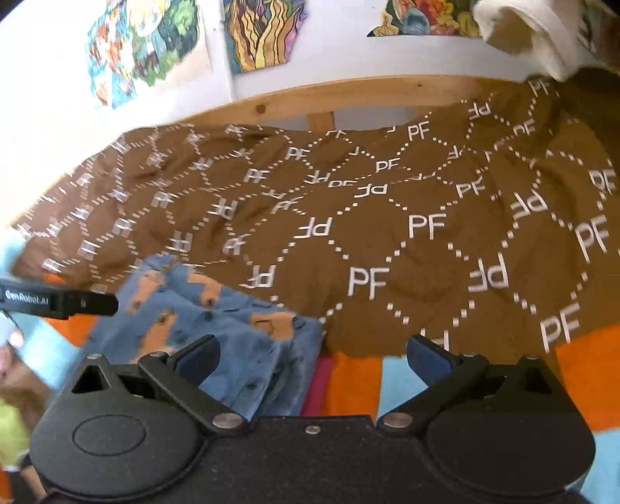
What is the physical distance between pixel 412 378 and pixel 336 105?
0.444 meters

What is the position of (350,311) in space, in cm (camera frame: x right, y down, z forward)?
(2.9, 3.5, 22.1)

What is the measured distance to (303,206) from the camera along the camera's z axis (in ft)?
0.994

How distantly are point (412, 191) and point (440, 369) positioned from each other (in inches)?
8.41

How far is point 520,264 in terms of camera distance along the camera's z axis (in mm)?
173

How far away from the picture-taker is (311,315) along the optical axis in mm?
228

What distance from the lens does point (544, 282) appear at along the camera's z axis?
15.8cm

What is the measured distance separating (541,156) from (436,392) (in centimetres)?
26.7

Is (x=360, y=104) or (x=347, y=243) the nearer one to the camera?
(x=347, y=243)

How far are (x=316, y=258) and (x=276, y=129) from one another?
1.121 ft

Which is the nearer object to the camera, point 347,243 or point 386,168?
point 347,243

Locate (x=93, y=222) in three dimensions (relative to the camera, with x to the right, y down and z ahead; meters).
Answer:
(-0.335, -0.067, 0.344)

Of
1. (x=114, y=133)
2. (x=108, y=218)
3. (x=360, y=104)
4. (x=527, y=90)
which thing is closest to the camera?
(x=527, y=90)

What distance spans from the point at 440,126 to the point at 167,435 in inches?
16.59

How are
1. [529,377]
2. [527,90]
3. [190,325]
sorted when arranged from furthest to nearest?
[527,90] > [190,325] > [529,377]

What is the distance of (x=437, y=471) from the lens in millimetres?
39

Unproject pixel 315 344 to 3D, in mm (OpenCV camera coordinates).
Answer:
(1, 54, 198)

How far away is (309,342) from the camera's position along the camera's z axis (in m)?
0.197

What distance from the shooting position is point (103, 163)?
39.9 cm

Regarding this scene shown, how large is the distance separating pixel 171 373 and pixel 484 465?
8.3cm

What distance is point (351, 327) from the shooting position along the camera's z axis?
0.213 metres

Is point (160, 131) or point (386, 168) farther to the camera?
point (160, 131)

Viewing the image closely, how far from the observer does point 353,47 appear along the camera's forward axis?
42.2 centimetres
